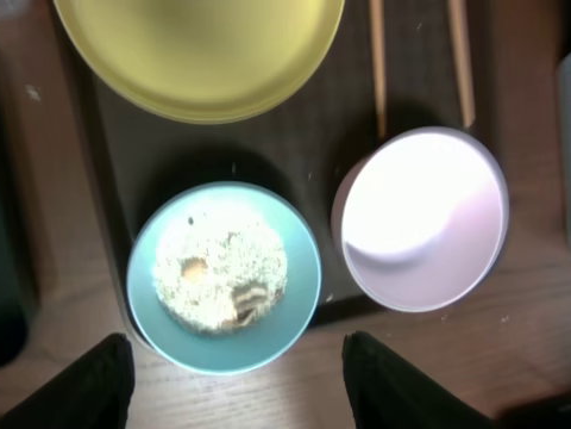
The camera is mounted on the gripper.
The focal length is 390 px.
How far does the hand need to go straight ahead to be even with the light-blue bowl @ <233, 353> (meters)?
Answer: Roughly 0.121 m
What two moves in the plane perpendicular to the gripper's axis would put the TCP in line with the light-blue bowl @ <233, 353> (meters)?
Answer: Left 0.001 m / down 0.124 m
